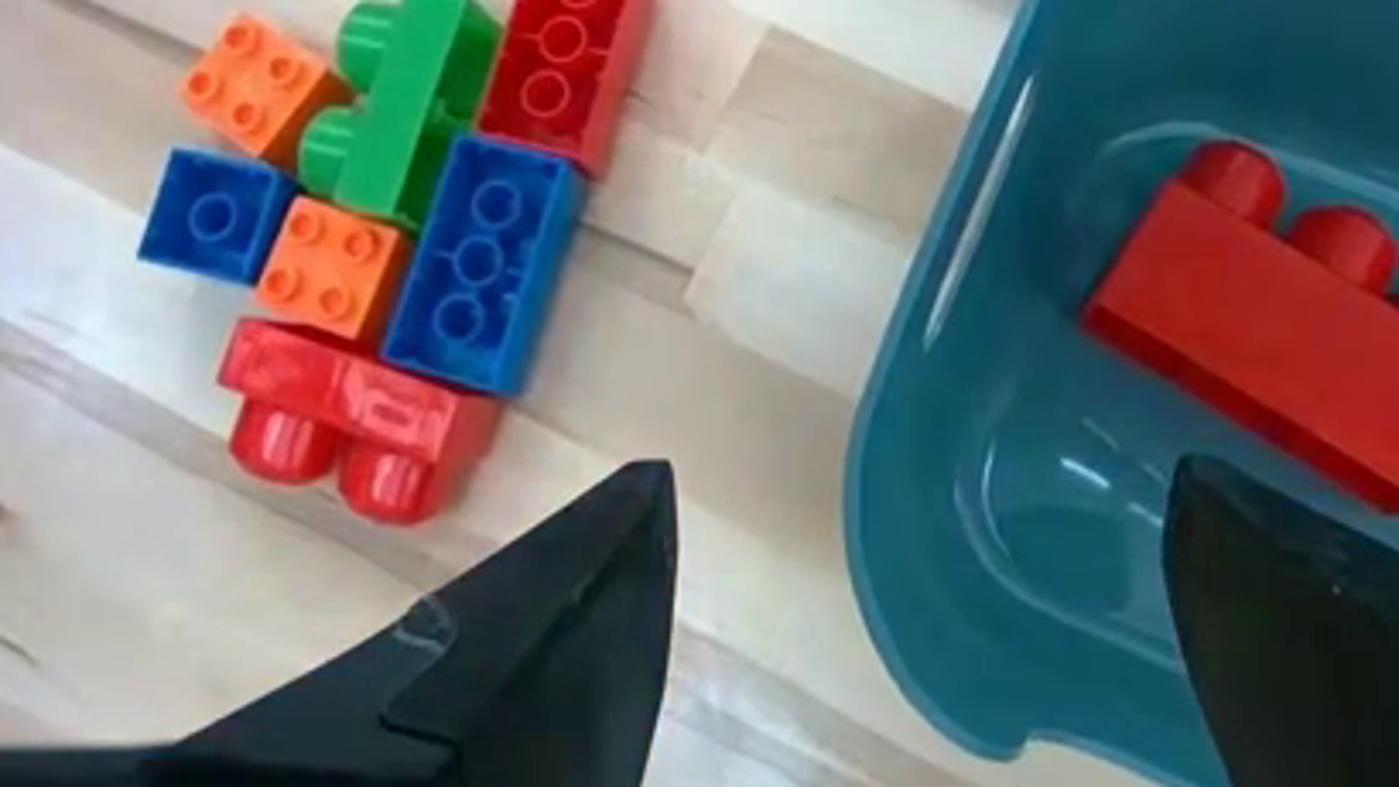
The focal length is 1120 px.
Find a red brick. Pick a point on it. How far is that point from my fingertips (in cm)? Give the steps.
Where the fingertips would meet: pixel (948, 515), depth ≈ 10.9 cm
Red brick: pixel (1308, 337), depth ≈ 26.4 cm
Forward = object depth − fingertip depth = 26.4 − 10.9 = 15.5 cm
Right of the fingertips ≈ 10.1 cm
Down from the fingertips ≈ -1.6 cm
Total distance = √(forward² + right² + down²) = √(15.5² + 10.1² + (-1.6)²) = 18.6 cm
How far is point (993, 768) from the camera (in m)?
0.29
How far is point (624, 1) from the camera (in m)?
0.30
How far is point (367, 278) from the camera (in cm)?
29.5
